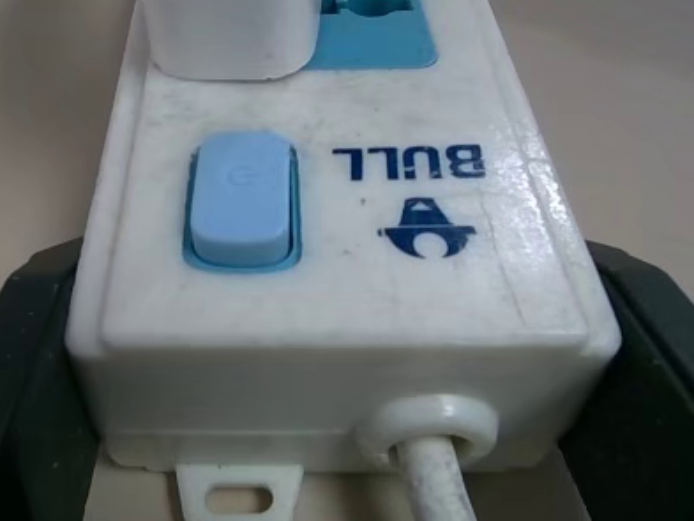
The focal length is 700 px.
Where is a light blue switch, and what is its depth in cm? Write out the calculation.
Position in the image: (242, 200)
Opposite edges: (188, 200), (292, 200)
Apparent size = 292 − 188 = 104 px
Real size ≈ 1.1 cm
Distance = focal length × real size ÷ apparent size = 700 × 1.1 ÷ 104 = 7.4 cm
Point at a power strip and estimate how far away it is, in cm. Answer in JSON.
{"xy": [389, 218], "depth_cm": 7.9}
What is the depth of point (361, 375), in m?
0.072
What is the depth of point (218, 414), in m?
0.077
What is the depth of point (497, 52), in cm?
10.0
